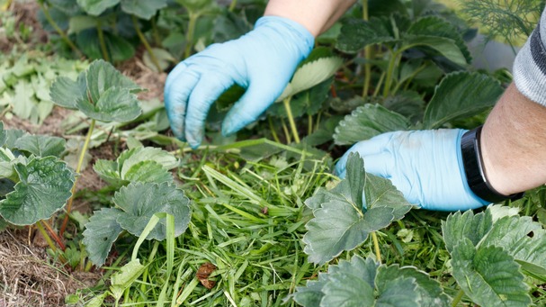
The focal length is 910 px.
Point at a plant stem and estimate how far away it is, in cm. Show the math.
Position in the image: (77, 176)
Opposite edges: (61, 236), (93, 119)
Size in pixels = √((93 - 61)² + (236 - 119)²) = 121 px
Real size ≈ 11.0 cm
Depth = focal length · real size / size in pixels = 910 · 11.0 / 121 = 82.7 cm
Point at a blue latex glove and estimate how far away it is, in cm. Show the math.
Position in the image: (419, 167)
Opposite edges: (354, 145), (487, 203)
Size in pixels = √((487 - 354)² + (203 - 145)²) = 145 px
Real size ≈ 13.7 cm
Depth = focal length · real size / size in pixels = 910 · 13.7 / 145 = 86.0 cm
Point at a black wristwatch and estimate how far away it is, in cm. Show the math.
Position in the image: (478, 169)
Opposite edges: (463, 134), (494, 202)
Size in pixels = √((494 - 463)² + (202 - 134)²) = 75 px
Real size ≈ 6.8 cm
Depth = focal length · real size / size in pixels = 910 · 6.8 / 75 = 82.5 cm
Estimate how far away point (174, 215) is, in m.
0.761
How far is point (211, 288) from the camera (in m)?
0.775
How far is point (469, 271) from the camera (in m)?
0.673
